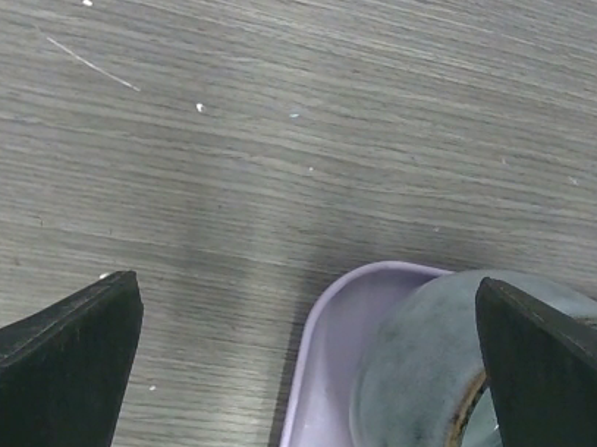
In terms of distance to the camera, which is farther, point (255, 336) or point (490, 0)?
point (490, 0)

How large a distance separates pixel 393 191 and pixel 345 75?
2.00 inches

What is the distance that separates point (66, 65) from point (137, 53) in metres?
0.03

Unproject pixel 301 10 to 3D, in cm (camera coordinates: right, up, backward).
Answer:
(0.1, 8.5, -22.9)

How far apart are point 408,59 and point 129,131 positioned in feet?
0.38

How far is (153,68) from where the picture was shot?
219 mm

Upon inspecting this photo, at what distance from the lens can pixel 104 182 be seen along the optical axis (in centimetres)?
21.5

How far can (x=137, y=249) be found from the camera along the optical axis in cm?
21.6

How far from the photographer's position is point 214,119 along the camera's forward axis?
0.729 ft

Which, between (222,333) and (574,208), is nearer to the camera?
(222,333)

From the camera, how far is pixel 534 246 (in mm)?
245

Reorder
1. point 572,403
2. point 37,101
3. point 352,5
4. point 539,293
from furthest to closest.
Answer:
point 352,5
point 37,101
point 539,293
point 572,403

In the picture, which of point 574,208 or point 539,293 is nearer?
point 539,293

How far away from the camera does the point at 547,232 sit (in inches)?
9.72

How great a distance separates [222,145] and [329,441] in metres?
0.12

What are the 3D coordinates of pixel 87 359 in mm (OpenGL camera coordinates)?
(-42, -27, -115)

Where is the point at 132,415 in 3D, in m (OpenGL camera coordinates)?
(-0.061, -0.071, -0.215)

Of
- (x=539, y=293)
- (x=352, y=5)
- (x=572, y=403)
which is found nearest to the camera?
(x=572, y=403)

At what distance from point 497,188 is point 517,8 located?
0.08 metres

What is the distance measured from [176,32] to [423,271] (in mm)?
132

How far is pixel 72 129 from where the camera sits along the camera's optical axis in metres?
0.21

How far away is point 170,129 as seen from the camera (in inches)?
8.64

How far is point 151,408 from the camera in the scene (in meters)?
0.22
